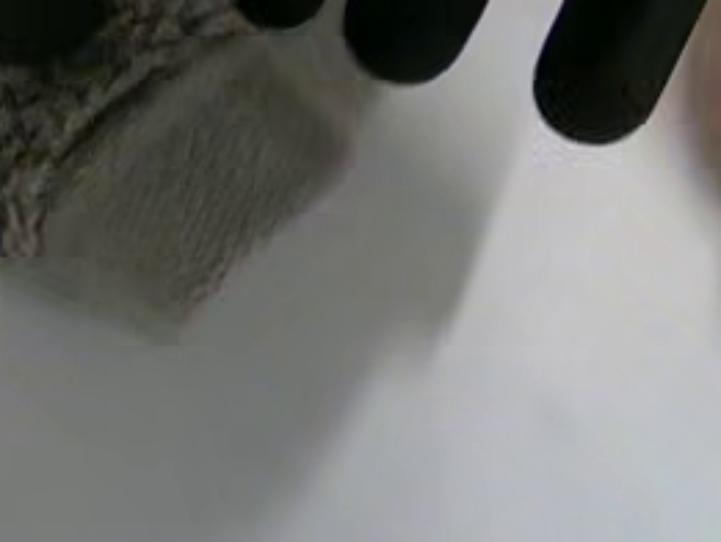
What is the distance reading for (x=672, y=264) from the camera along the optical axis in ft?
0.695

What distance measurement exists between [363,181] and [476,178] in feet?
0.086

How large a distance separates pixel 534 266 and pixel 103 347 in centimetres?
8.3

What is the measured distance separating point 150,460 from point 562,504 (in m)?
0.063

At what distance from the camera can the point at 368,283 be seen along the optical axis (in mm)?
165

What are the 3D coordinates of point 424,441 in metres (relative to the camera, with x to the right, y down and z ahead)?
(0.008, 0.023, 0.154)

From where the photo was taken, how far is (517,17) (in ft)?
0.749

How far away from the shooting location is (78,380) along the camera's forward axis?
0.422 ft

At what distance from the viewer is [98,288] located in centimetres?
13.5

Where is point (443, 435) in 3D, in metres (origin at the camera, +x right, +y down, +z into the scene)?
(0.011, 0.022, 0.157)

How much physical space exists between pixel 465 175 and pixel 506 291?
0.90 inches

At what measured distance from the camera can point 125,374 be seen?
0.435 ft

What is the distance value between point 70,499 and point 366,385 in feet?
0.154

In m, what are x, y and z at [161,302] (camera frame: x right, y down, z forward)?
(-0.025, 0.004, 0.139)

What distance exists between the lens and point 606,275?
19.9cm

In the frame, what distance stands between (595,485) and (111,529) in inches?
3.01

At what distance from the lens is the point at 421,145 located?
189 mm

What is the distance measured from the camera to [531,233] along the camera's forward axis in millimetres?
193
